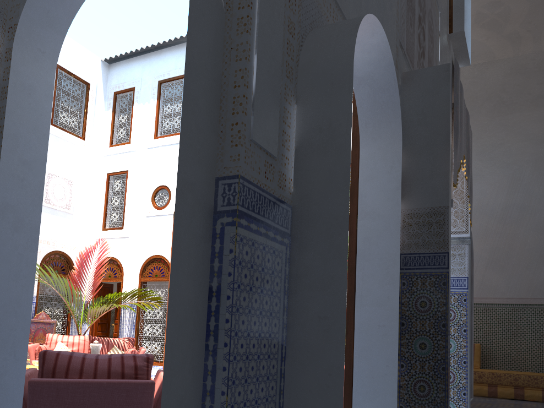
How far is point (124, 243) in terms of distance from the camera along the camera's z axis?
7.65 metres

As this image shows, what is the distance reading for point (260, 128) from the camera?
1.32 m

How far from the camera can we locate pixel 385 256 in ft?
6.42

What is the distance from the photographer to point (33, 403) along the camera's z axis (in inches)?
85.0

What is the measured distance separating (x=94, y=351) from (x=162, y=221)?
3393mm

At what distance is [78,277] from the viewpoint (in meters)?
6.59

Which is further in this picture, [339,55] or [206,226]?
[339,55]

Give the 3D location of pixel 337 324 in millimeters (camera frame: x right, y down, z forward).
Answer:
(182, 334, 1310)

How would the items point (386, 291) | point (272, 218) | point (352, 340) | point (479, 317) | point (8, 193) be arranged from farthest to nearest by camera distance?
1. point (479, 317)
2. point (352, 340)
3. point (386, 291)
4. point (8, 193)
5. point (272, 218)

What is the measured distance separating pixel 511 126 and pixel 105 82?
262 inches

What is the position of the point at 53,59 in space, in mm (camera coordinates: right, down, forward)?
(-701, -454, 1644)

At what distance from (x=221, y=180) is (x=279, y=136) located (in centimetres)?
28

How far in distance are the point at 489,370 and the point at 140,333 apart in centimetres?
508

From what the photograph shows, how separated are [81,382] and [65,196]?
19.4ft

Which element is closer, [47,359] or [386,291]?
[386,291]

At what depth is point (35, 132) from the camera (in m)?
1.55

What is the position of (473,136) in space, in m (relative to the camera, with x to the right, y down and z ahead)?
(3.19, -1.04, 7.89)

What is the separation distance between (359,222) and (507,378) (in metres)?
5.39

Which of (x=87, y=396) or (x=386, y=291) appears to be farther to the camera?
(x=87, y=396)

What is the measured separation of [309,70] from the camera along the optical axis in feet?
5.14

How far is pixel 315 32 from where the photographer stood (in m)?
1.67

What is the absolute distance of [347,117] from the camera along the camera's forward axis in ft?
4.81

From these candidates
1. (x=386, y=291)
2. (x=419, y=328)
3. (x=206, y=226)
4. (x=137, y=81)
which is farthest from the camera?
(x=137, y=81)
